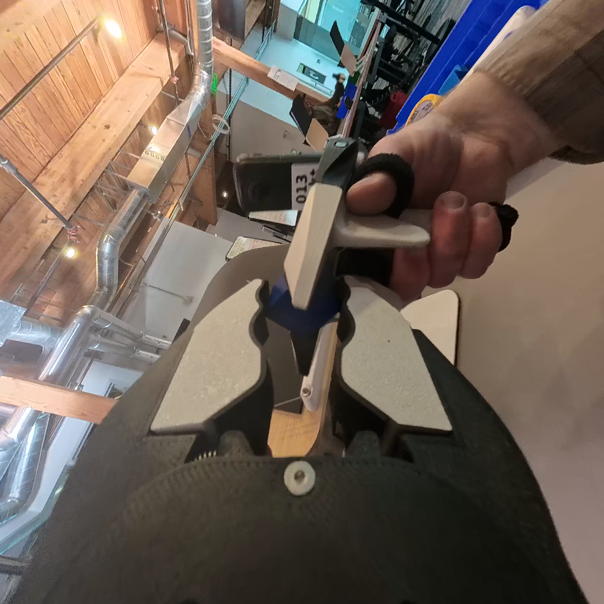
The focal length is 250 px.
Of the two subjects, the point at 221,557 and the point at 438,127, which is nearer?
the point at 221,557

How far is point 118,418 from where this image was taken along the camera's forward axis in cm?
6.3

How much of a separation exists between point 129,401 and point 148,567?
3.8 centimetres

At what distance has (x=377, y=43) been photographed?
2.98m

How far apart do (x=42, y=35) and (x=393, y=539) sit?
12.771 ft

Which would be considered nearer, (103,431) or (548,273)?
(103,431)

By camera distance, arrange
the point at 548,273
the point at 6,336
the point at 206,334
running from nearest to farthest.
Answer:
the point at 206,334
the point at 548,273
the point at 6,336

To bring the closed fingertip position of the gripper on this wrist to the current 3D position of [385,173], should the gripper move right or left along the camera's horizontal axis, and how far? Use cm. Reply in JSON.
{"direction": "right", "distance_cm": 4.1}

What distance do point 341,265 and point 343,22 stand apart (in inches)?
268.67

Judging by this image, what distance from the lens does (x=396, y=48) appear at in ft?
11.31

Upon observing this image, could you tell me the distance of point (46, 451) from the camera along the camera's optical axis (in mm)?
2928

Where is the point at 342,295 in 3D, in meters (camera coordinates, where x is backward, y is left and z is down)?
(-0.120, -0.019, -0.003)

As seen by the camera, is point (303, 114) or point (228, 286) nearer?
point (228, 286)

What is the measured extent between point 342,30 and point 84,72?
441.4 centimetres

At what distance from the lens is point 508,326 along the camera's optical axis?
0.28m

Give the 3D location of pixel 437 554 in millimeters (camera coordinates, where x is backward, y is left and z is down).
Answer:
(-40, -21, 40)

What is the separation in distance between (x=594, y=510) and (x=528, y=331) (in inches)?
5.58

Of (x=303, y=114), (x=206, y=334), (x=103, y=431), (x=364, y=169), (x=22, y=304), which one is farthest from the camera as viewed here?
(x=22, y=304)

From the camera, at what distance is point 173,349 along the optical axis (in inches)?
3.27

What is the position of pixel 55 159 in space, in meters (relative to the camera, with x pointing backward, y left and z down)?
(-2.641, 2.565, -1.490)

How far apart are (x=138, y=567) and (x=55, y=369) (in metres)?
3.25

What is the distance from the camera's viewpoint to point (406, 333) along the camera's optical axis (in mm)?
90

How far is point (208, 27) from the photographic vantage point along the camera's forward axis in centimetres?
315.7

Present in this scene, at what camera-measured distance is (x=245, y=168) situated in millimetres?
199

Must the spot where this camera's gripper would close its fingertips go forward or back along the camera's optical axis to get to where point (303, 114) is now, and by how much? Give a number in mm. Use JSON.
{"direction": "forward", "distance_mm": 2218}

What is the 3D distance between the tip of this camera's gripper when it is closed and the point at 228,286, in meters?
0.40

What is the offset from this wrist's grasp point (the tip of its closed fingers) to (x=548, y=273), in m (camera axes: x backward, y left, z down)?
(-0.112, -0.247, -0.018)
